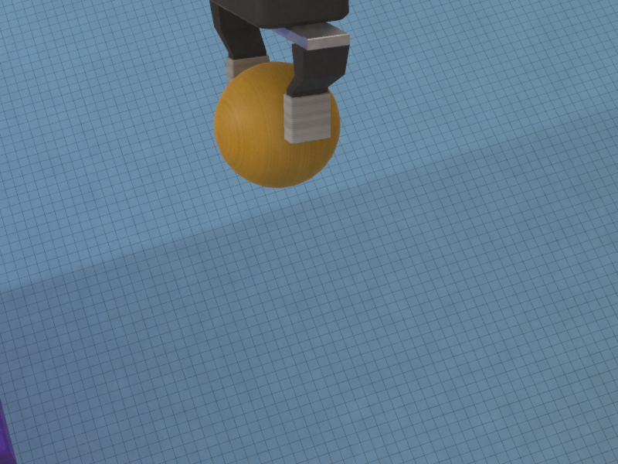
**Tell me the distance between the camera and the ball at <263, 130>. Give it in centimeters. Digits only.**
72.9

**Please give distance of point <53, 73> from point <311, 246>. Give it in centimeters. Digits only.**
42.6

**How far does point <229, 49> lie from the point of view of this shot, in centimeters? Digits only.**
78.0

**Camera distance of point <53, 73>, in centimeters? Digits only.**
182.9

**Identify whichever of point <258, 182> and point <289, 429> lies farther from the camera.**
point <289, 429>

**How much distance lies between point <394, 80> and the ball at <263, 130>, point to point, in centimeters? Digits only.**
111.2

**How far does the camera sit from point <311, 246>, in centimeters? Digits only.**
170.7

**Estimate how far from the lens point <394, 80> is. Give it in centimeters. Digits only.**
182.4

